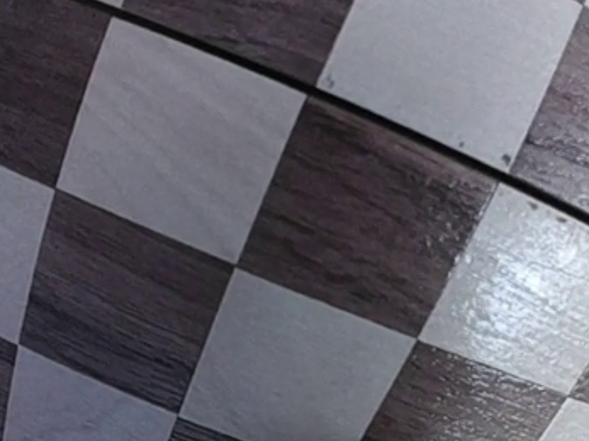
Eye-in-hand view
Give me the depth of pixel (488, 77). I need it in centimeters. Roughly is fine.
8 centimeters
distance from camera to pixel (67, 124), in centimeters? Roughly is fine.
9 centimeters
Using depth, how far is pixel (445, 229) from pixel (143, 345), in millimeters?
51 millimeters
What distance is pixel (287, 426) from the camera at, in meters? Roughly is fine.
0.10 meters
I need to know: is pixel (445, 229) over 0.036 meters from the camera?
Yes
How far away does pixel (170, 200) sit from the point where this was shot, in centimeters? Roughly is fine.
9 centimeters
